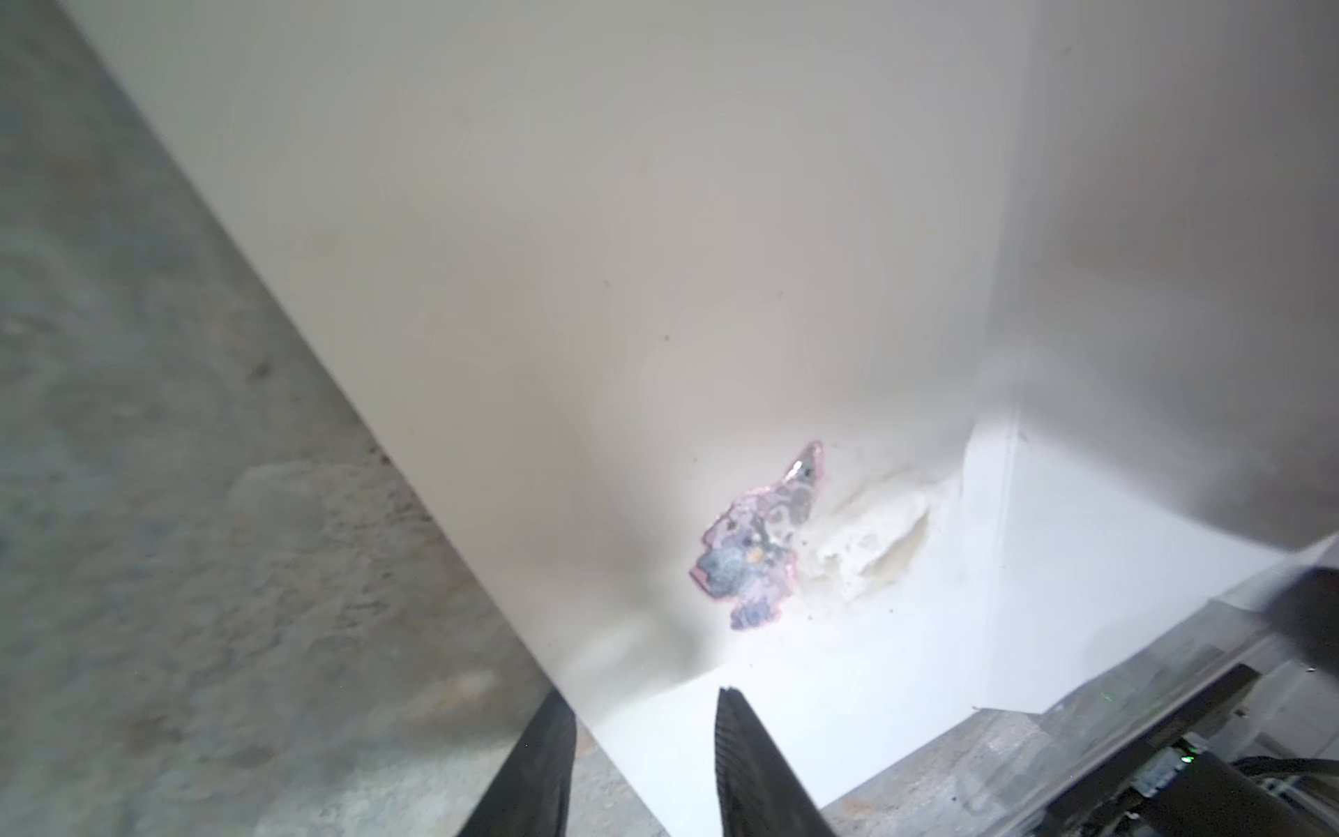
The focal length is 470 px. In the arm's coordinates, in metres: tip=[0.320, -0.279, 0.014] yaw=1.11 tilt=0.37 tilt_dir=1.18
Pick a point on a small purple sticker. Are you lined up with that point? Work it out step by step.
Small purple sticker: at (746, 565)
Spot straight below the gripper: (630, 688)
Gap right in the image: about 0.025 m
Gap up in the image: about 0.024 m
Image right, in the arm's axes = (cos(yaw), sin(yaw)) = (cos(1.11), sin(1.11)) = (0.445, 0.896)
Image up, in the arm's axes = (-sin(yaw), cos(yaw)) = (-0.896, 0.445)
Move = gap right * image right + gap up * image up = 0.025 * (0.445, 0.896) + 0.024 * (-0.896, 0.445) = (-0.010, 0.033) m
New position = tip + move = (0.320, -0.279) + (-0.010, 0.033) = (0.310, -0.246) m
Length of the move = sqrt((-0.010)^2 + 0.033^2) = 0.034 m
Lined up (within 0.02 m)? 0.034 >= 0.02, so no
